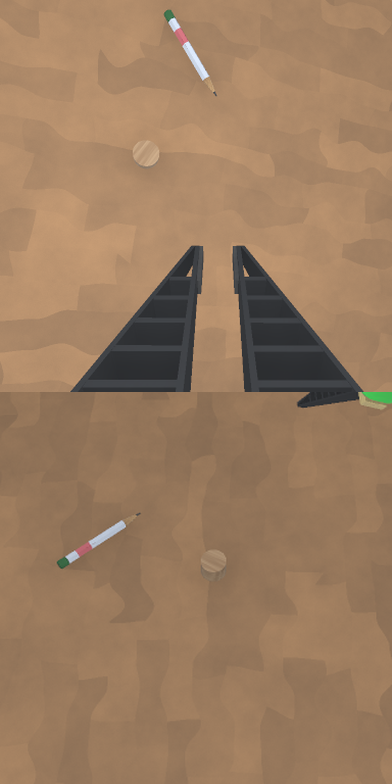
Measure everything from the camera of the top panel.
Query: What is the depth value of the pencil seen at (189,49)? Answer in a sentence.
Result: The camera depth at the pencil seen at (189,49) is 14.1 inches.
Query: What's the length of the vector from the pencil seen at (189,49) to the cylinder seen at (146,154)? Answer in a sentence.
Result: The pencil seen at (189,49) and the cylinder seen at (146,154) sit about 5.5 inches from each other.
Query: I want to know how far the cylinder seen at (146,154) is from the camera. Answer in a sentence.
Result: The photo places the cylinder seen at (146,154) at a depth of 13.1 inches.
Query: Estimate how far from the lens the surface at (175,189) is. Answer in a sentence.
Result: Seen from the camera, the surface at (175,189) lies at a depth of 14.1 inches.
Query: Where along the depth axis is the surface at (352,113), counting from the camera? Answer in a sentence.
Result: The surface at (352,113) has a depth from the camera of 15.8 inches.
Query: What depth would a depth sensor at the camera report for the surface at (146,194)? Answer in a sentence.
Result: The surface at (146,194) sits 13.9 inches from the camera.
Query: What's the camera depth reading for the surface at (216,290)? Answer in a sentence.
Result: Looking through the camera, the surface at (216,290) is about 14.2 inches away.
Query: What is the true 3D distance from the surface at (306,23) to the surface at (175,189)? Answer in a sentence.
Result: Measured point to point, the surface at (306,23) and the surface at (175,189) are 11.5 inches apart.
